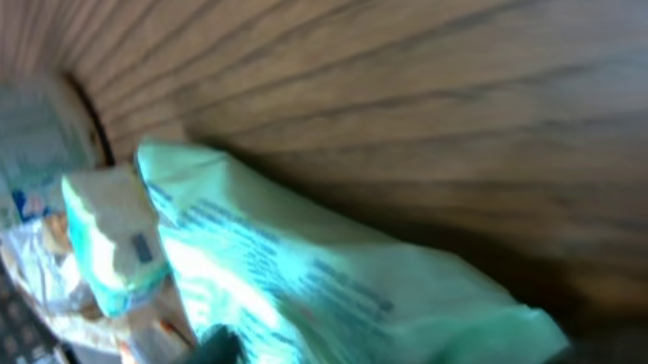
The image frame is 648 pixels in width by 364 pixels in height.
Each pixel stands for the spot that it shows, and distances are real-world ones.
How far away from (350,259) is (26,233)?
0.276m

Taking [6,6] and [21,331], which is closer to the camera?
[6,6]

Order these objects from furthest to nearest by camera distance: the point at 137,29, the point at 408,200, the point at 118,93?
the point at 118,93 > the point at 137,29 > the point at 408,200

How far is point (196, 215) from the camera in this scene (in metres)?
0.112

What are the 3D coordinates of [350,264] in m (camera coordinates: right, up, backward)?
(0.005, -0.015, -0.082)

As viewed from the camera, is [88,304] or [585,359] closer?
[585,359]

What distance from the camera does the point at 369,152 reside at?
0.302 ft

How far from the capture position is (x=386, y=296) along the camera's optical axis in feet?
0.251

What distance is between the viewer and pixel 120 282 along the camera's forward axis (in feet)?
0.579

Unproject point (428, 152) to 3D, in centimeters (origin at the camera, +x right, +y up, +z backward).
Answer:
(1.9, 0.5, -8.1)

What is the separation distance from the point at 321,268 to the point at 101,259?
127 millimetres

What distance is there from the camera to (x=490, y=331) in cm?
6.9

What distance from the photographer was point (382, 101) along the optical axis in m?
0.084

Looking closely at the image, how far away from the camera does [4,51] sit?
0.299 m

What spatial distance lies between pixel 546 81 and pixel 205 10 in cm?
8.8

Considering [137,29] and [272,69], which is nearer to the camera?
[272,69]

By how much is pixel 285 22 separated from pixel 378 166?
0.037 metres

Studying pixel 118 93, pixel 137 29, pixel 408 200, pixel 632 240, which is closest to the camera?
pixel 632 240

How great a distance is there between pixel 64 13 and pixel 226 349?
0.576 feet

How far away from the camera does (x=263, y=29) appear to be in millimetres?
102

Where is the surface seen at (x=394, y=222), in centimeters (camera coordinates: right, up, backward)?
(1.5, -0.9, -9.4)

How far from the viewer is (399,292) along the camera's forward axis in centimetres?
7.6

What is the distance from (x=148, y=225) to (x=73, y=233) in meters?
0.035
